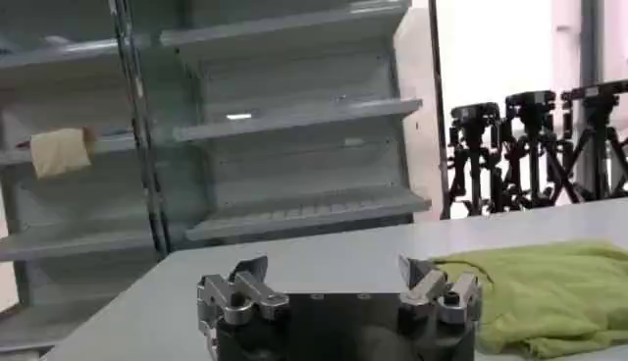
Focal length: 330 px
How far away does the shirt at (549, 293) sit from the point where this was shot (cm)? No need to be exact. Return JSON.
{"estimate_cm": 37}
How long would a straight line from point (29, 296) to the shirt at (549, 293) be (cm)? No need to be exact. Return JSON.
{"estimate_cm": 207}
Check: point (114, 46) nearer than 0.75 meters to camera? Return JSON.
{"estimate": false}
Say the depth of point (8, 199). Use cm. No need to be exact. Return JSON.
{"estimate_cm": 152}
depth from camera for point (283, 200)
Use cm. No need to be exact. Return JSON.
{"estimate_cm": 147}
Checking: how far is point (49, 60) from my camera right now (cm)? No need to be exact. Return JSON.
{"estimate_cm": 114}
